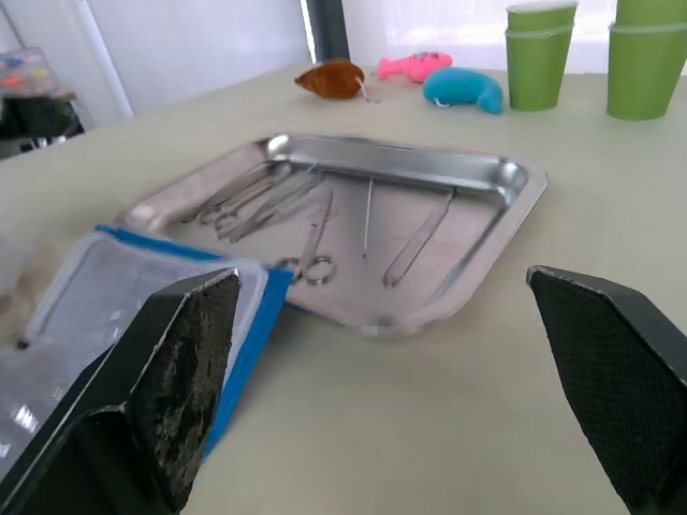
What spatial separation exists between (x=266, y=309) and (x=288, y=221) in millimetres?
147

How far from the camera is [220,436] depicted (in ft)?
0.581

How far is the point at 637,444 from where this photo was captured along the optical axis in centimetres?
6.5

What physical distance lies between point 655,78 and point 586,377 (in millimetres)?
407

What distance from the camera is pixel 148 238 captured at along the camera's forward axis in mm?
262

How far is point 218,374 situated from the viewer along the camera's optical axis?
8.4 centimetres

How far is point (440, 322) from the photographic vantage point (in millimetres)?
192

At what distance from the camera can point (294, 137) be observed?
429 millimetres

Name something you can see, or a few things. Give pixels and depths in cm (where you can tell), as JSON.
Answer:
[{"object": "pack", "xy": [119, 295], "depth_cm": 24.5}, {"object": "tray", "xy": [515, 193]}]

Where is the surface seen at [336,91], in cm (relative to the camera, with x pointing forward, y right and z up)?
(60.6, -0.8, 23.4)

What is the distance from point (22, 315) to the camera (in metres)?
0.281

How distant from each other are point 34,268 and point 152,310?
0.332 m

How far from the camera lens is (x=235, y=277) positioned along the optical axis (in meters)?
0.100

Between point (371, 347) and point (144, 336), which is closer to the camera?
point (144, 336)

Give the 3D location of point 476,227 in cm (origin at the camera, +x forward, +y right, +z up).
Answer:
(28.4, 9.1, 1.7)

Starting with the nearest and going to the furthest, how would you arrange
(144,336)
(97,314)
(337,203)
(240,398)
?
(144,336) < (240,398) < (97,314) < (337,203)

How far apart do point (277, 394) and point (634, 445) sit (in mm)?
150

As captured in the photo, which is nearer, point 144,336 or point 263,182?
point 144,336
